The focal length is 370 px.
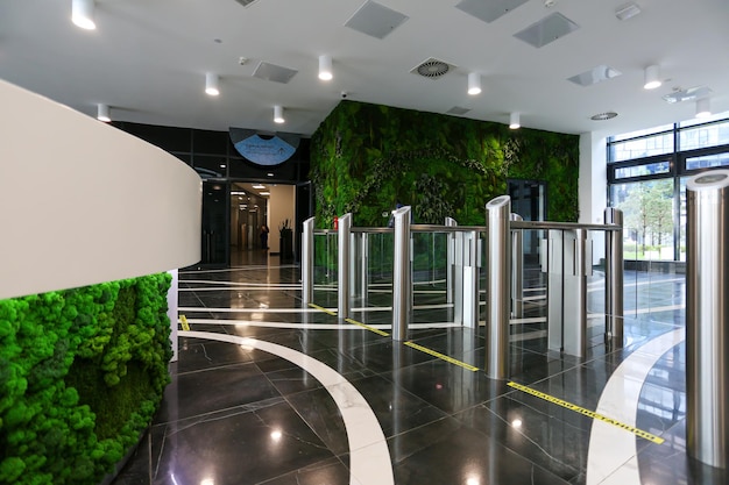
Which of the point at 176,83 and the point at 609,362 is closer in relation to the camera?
the point at 609,362

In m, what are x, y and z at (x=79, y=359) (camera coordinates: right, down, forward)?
(-0.94, 0.39, 1.23)

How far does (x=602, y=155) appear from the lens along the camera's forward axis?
407 inches

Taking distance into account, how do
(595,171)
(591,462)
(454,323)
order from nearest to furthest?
(591,462)
(454,323)
(595,171)

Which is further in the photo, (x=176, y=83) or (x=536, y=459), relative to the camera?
(x=176, y=83)

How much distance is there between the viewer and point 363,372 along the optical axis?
2.49m

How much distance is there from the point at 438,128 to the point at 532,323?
5.69 m

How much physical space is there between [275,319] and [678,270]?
478 cm

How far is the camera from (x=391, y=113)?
7.84 m

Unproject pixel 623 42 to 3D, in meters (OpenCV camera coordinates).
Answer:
(3.55, -2.74, 5.09)

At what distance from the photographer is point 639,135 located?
990 cm

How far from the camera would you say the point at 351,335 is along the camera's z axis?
3428 millimetres

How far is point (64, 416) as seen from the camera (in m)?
1.09

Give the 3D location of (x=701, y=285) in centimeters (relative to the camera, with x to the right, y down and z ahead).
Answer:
(140, 18, 154)

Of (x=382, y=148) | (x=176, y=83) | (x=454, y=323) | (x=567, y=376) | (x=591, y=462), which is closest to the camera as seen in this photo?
(x=591, y=462)

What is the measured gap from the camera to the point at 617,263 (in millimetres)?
3434

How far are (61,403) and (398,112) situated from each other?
7.74 m

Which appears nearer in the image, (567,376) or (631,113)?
(567,376)

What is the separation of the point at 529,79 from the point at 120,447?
283 inches

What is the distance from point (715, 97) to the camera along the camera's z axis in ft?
23.8

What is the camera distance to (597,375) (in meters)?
2.44

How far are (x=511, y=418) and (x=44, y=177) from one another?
6.70 ft

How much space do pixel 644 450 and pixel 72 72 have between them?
27.0 ft
